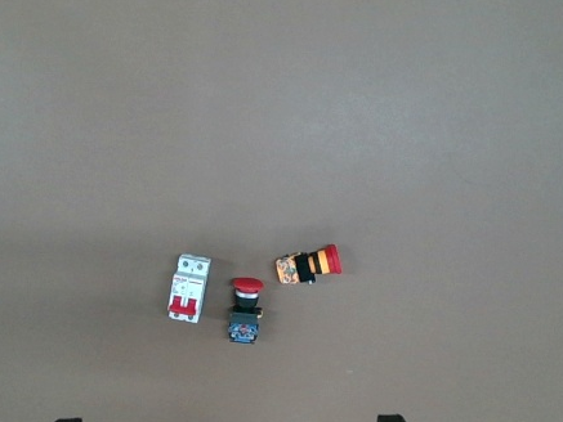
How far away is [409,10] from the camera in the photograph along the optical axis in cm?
61.0

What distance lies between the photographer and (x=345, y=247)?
2.072 feet

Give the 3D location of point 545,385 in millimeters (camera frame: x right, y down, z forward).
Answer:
(346, 229, 648)

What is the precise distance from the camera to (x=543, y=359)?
646 mm

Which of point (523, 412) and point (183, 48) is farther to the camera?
point (523, 412)

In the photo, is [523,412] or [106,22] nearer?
[106,22]

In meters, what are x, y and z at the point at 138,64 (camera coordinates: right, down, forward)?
(-0.174, -0.177, 0.612)

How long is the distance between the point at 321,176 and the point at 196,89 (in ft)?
0.612

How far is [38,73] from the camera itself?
2.005 ft

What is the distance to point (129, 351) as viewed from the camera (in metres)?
0.640

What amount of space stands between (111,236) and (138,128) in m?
0.141

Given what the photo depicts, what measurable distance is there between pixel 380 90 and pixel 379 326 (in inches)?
11.61

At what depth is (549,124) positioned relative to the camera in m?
0.622

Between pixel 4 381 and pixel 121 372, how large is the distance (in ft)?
0.532

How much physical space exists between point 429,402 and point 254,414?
0.764 feet

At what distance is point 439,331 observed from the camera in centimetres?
64.1

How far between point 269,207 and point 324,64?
0.184 meters

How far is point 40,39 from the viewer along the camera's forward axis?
0.608m

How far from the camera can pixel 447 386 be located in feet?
2.123

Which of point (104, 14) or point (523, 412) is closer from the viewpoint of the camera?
point (104, 14)

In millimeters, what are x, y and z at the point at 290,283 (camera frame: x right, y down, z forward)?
(11, 94, 634)
